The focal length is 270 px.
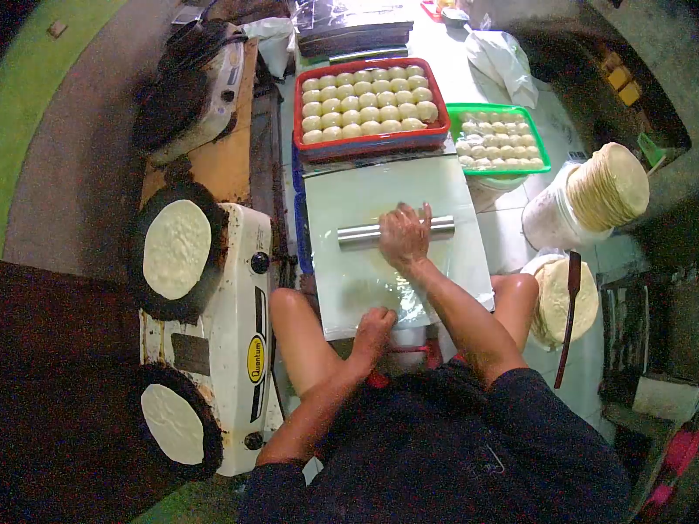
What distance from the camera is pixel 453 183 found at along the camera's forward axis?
0.613 meters

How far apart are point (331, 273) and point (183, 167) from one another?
55.8 cm

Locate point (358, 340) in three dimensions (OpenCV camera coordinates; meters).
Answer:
(0.016, 0.151, 0.501)

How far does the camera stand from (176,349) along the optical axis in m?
0.541

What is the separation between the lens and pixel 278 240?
103.3cm

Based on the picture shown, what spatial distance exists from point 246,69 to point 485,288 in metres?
0.960

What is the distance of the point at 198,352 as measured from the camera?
0.534m

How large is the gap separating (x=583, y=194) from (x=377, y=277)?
71.0 cm

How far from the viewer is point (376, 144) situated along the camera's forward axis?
0.559 meters

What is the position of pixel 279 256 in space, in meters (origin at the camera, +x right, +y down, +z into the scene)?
(-0.270, -0.021, 1.016)

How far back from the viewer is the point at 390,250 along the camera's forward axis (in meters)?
0.535

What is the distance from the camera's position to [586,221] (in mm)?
596

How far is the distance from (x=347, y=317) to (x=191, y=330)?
14.77 inches

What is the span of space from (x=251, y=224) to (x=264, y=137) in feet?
2.235

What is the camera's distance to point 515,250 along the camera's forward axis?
3.350 feet

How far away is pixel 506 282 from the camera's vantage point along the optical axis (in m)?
0.555

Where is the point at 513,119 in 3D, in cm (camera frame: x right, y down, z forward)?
(55.4, -49.2, 69.6)

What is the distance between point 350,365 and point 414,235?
27.7 cm
